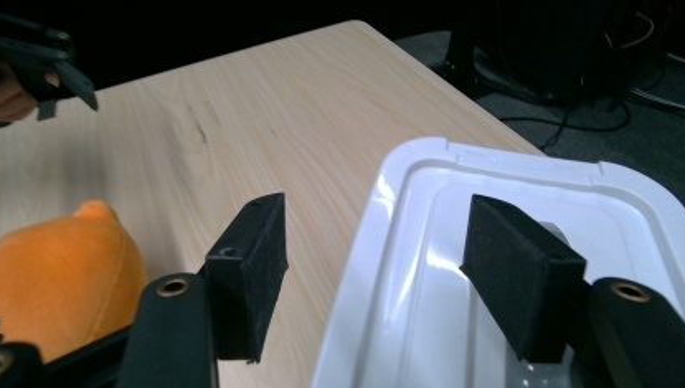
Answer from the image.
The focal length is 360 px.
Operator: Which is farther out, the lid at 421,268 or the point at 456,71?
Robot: The more distant is the point at 456,71.
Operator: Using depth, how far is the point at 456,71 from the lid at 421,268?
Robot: 163.6 centimetres or so.
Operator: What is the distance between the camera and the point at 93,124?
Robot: About 47.8 centimetres.
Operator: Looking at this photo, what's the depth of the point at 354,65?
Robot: The depth is 55.6 centimetres.
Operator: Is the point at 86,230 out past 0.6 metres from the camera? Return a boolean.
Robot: false
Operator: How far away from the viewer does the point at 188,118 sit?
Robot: Depth: 48.1 centimetres.
